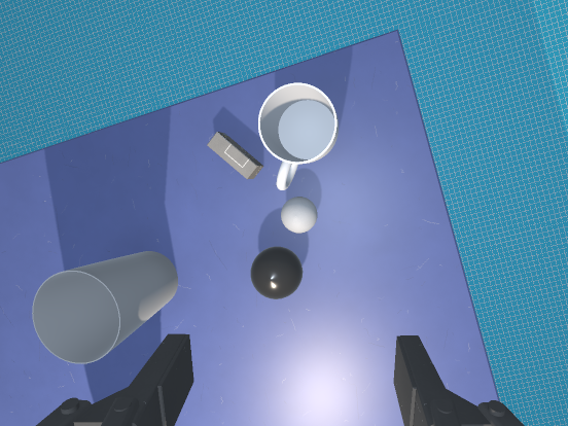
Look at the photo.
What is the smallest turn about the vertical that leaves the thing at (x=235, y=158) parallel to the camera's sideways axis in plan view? Approx. 39 deg
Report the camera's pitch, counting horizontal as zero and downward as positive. Approx. 76 deg
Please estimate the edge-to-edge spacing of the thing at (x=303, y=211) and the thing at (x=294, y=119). Approx. 0.013 metres
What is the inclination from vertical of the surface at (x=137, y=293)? Approx. 4 deg
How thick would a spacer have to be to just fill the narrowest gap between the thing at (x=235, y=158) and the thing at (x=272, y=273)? Approx. 0.078 metres
